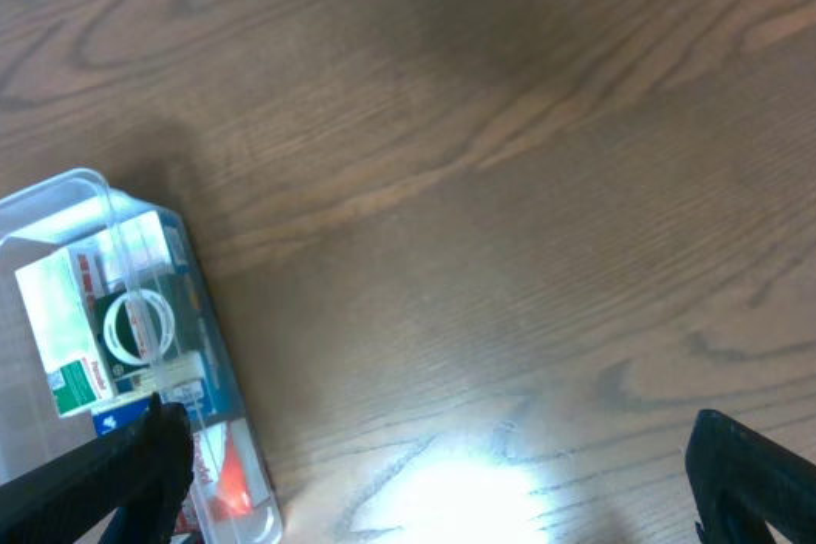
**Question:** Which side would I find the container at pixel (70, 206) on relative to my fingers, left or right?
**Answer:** Left, no doubt.

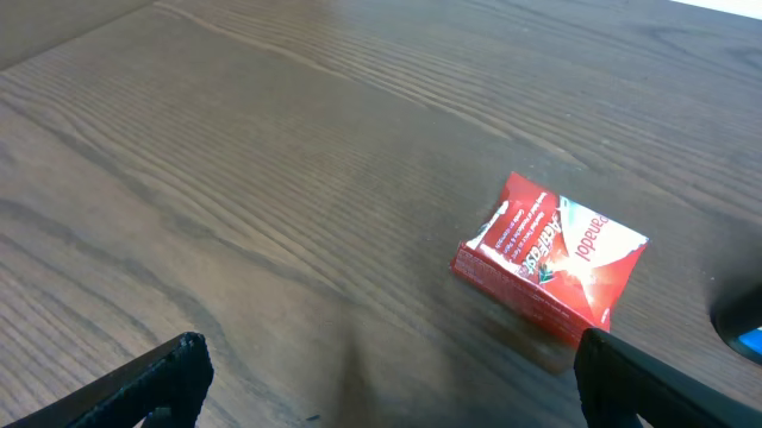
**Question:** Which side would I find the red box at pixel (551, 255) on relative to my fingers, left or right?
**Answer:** Right, no doubt.

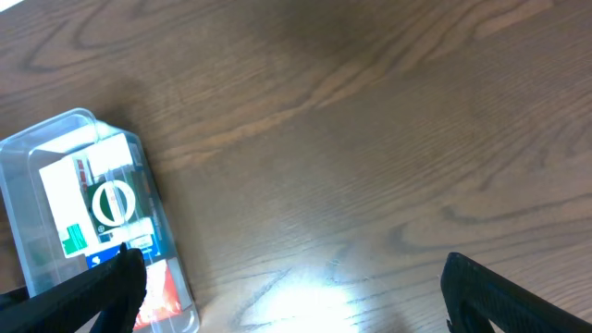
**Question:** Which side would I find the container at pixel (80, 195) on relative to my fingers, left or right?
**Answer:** Left, no doubt.

